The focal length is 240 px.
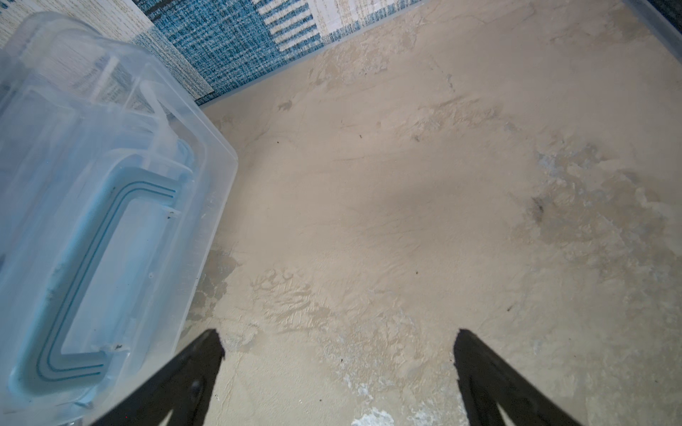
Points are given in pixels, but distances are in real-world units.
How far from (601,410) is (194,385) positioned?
0.789 ft

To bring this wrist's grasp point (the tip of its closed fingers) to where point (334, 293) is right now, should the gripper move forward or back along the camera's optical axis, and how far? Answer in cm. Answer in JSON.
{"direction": "forward", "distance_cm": 14.1}

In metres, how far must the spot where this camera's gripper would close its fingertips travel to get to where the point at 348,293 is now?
0.139

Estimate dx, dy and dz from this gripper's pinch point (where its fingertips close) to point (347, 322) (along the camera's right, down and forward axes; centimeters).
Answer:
(1.1, 4.7, 12.8)

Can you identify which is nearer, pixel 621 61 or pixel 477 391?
pixel 477 391

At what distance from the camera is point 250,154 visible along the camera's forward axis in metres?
0.336

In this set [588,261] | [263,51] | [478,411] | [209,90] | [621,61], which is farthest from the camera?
[209,90]

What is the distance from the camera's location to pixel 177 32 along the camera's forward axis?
1.149 ft

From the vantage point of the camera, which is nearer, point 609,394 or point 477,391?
point 477,391

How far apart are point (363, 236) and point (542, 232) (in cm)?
14.9

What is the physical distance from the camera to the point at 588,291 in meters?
0.175

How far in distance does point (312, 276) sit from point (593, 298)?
223mm

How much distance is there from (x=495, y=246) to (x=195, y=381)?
221 millimetres

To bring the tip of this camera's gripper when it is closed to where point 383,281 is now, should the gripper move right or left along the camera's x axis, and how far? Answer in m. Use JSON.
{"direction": "right", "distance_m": 0.044}

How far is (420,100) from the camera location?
273 millimetres

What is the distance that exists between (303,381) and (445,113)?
28.7 cm

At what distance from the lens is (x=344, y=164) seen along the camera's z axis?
0.279 m

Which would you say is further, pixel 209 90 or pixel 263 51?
pixel 209 90

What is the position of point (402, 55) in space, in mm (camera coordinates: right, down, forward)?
(82, -182, 303)

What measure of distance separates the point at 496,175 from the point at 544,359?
13.9 cm

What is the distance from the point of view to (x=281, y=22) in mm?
356

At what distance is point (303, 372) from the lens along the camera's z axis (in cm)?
22.2

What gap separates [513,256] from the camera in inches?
7.75

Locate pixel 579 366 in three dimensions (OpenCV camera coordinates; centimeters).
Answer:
(16.7, 10.1, 16.5)

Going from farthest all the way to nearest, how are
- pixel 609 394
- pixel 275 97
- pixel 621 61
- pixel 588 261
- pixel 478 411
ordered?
pixel 275 97 → pixel 621 61 → pixel 588 261 → pixel 609 394 → pixel 478 411

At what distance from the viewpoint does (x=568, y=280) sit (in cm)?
18.1

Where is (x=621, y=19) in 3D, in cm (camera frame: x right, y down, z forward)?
(27.1, -17.1, 22.9)
